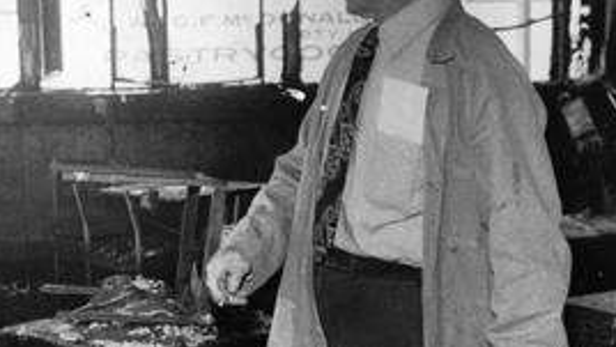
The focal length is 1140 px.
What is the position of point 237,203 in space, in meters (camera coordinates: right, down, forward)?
(-0.52, 0.22, 8.38)

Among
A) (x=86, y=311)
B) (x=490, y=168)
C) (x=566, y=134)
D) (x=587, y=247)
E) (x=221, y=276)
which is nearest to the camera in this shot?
(x=490, y=168)

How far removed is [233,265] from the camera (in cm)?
314

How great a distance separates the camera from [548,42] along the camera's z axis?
12516mm

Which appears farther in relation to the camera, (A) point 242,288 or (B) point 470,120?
(A) point 242,288

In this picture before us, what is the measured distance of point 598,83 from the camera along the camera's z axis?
9950 millimetres

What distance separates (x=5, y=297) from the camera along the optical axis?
31.8ft

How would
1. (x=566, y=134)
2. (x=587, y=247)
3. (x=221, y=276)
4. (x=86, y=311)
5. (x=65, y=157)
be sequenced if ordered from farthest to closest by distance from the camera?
(x=65, y=157) → (x=566, y=134) → (x=587, y=247) → (x=86, y=311) → (x=221, y=276)

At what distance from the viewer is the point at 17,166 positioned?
11005mm

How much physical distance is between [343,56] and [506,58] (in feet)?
1.67

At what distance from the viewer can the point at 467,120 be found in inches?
106

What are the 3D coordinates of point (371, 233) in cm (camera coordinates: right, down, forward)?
(16, 15, 286)

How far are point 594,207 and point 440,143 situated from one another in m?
5.32

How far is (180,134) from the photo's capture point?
11.3 m

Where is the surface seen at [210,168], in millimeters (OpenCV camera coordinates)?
(-976, -47, 11307)

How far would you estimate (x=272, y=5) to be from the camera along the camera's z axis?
12.4 meters

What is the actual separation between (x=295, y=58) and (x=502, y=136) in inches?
357

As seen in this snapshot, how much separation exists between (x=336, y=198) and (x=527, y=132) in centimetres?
54

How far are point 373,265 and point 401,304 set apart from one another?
0.12 metres

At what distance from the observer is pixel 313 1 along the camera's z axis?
1262 centimetres

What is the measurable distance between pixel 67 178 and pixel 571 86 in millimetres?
4495

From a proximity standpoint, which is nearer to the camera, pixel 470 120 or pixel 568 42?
pixel 470 120

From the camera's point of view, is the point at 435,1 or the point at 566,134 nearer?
the point at 435,1
